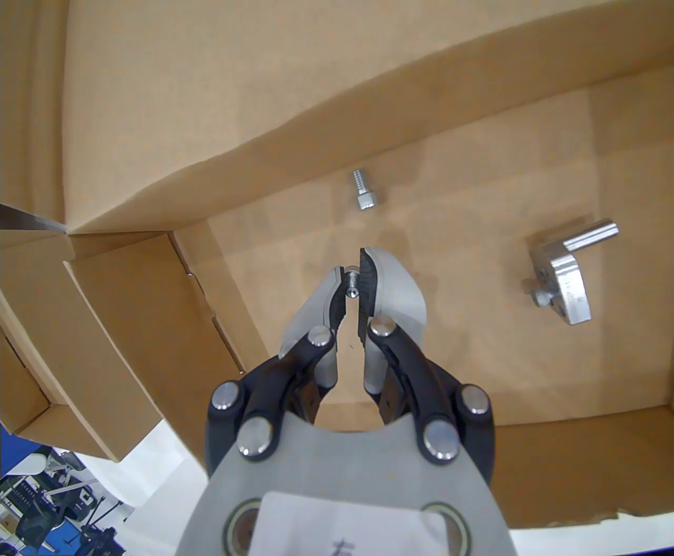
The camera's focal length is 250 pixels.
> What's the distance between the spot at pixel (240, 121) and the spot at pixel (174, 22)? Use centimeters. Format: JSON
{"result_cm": 5.8}
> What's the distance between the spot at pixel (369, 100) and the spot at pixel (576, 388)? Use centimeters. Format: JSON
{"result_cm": 20.5}
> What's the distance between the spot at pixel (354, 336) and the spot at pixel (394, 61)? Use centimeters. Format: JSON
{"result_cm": 15.0}
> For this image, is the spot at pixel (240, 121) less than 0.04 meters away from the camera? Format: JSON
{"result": false}
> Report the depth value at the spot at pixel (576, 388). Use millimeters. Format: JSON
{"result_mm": 154}
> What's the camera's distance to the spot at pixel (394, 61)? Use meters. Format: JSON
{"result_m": 0.067}
